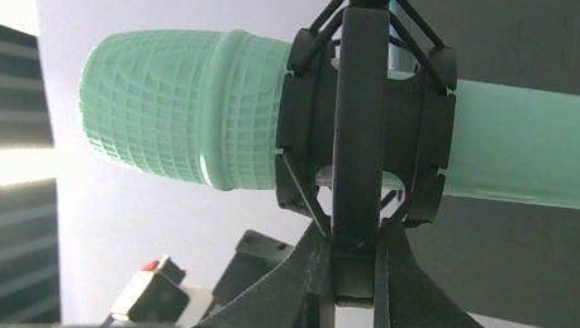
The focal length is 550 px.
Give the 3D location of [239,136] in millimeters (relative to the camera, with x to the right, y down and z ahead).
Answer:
(-12, -7, 148)

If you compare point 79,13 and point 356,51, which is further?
point 79,13

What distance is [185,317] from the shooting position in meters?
0.457

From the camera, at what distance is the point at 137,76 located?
157mm

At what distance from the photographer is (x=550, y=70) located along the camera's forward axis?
1.505 feet

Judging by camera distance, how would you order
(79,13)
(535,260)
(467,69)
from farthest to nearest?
(79,13) > (535,260) > (467,69)

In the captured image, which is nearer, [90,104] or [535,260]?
[90,104]

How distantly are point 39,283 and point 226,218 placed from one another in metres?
2.510

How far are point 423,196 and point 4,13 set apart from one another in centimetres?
140.4

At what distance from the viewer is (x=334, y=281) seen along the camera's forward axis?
0.095 meters

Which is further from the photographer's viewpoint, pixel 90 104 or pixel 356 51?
pixel 90 104

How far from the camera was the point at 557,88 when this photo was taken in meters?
0.462

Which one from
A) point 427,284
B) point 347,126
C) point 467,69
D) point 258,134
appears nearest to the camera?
point 427,284

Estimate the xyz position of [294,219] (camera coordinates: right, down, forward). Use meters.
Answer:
(0.010, 0.089, 0.890)

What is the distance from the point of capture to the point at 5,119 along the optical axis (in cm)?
285.0

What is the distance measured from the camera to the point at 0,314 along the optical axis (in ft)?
9.543

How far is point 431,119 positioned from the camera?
5.39 inches

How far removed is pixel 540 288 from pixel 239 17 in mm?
589

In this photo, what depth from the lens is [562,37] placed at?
441mm

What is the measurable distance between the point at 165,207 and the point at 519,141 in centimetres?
84.7

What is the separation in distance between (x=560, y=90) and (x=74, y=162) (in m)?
0.784

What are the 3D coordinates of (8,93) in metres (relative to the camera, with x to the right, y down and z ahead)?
(-1.313, -0.339, 2.844)

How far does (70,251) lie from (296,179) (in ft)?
3.113
